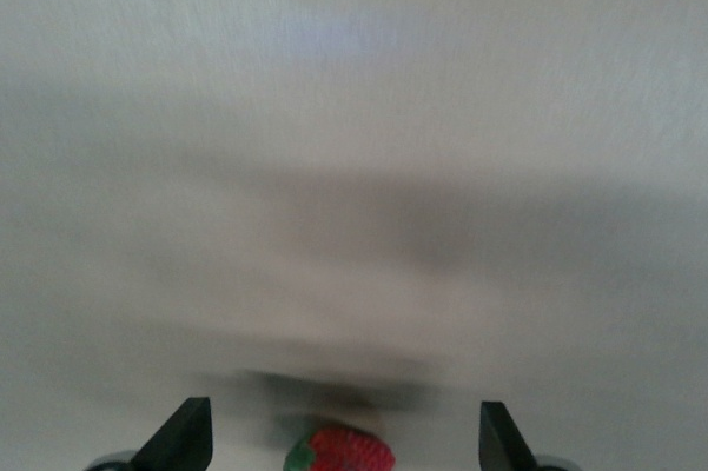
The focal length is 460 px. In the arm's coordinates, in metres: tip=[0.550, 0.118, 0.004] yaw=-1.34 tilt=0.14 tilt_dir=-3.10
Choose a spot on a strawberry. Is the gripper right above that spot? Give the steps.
Strawberry: at (338, 465)
Going straight down, the gripper lands at: (351, 397)
Error right in the image ≈ -0.003 m
Error up in the image ≈ -0.015 m
Image right, in the arm's axes = (cos(yaw), sin(yaw)) = (cos(-1.34), sin(-1.34)) = (0.229, -0.973)
Image up, in the arm's axes = (-sin(yaw), cos(yaw)) = (0.973, 0.229)
Move = error right × image right + error up × image up = -0.003 × (0.229, -0.973) + (-0.015) × (0.973, 0.229) = (-0.015, -0.001) m
New position = tip + move = (0.550, 0.118) + (-0.015, -0.001) = (0.535, 0.117) m
Distance to move = √((-0.015)² + (-0.001)²) = 0.015 m
Lined up (within 0.02 m)? 0.015 < 0.02, so yes
